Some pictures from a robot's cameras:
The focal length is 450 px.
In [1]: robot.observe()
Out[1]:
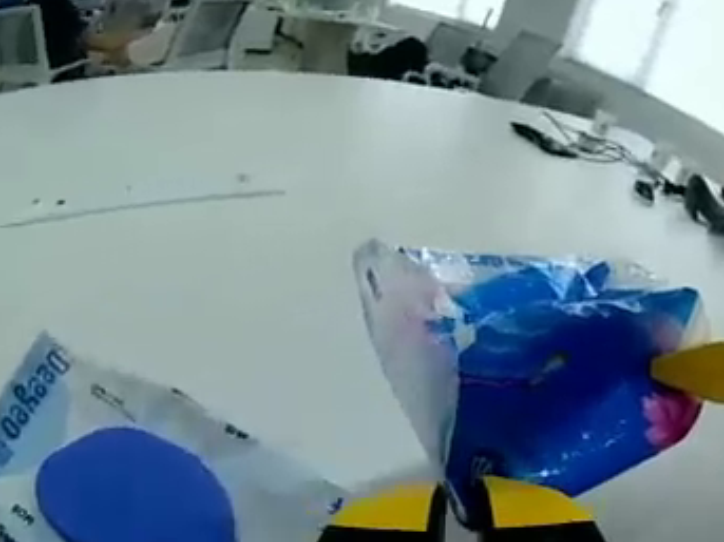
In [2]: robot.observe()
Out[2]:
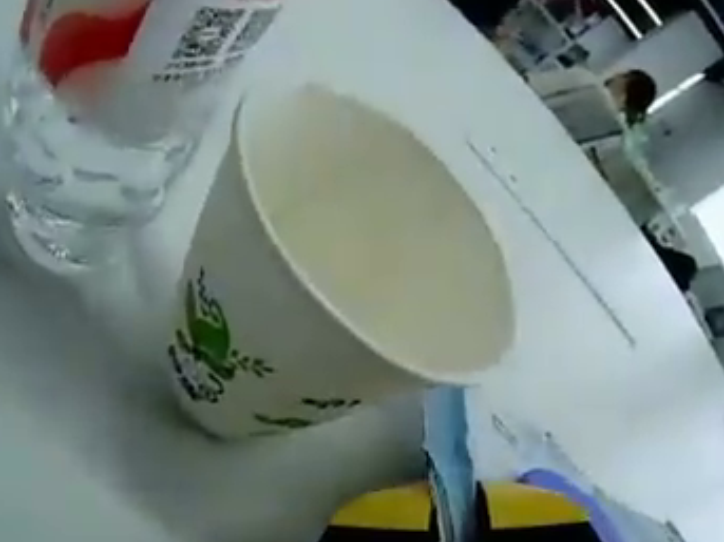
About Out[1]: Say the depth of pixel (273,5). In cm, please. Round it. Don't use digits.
two hundred eighty-two centimetres
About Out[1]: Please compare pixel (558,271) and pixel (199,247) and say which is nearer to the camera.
pixel (558,271)
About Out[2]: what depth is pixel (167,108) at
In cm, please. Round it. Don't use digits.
eight centimetres
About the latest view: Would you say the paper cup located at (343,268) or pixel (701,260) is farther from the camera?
pixel (701,260)
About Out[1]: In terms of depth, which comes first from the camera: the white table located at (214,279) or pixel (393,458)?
pixel (393,458)
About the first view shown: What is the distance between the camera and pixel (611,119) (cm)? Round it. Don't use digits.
one hundred sixteen centimetres
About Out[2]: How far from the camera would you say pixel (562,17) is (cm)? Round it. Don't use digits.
four hundred seventy-six centimetres
